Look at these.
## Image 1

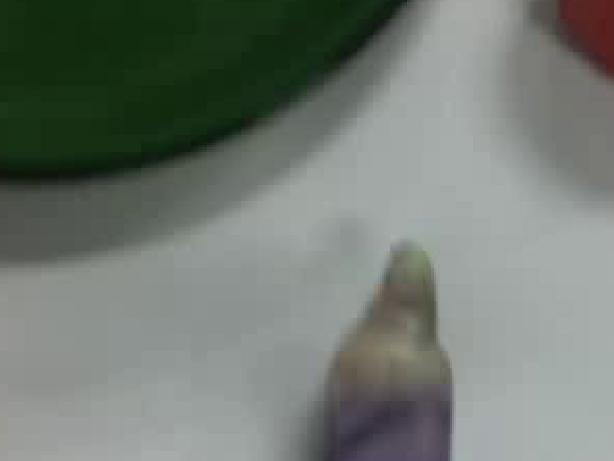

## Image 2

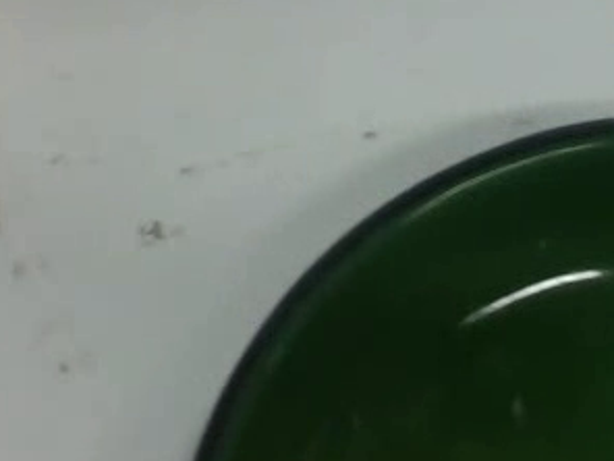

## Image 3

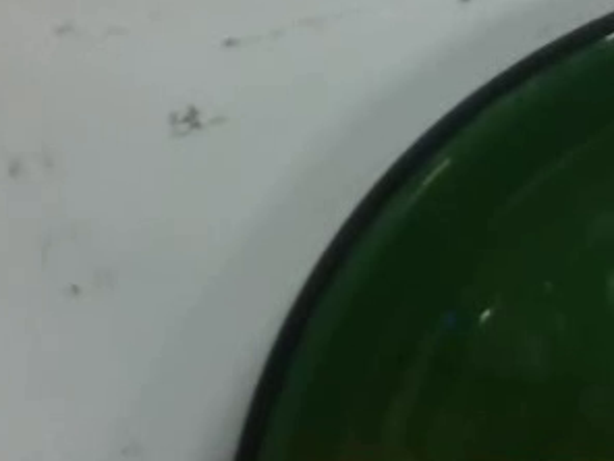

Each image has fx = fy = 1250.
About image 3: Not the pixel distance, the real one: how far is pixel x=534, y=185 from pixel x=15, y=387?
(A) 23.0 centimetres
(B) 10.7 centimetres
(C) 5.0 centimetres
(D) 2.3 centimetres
(B) 10.7 centimetres
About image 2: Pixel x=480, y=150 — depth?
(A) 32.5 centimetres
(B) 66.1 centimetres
(A) 32.5 centimetres
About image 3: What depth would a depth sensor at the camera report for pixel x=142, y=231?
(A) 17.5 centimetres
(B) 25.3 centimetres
(B) 25.3 centimetres
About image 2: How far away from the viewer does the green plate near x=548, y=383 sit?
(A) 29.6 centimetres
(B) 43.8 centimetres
(A) 29.6 centimetres
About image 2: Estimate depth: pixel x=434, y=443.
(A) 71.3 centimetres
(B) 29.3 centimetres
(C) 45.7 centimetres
(B) 29.3 centimetres
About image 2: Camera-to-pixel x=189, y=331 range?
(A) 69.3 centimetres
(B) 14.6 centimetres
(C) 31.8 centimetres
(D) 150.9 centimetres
(C) 31.8 centimetres
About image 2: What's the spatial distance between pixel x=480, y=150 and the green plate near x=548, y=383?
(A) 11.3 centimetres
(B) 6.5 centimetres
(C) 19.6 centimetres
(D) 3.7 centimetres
(B) 6.5 centimetres
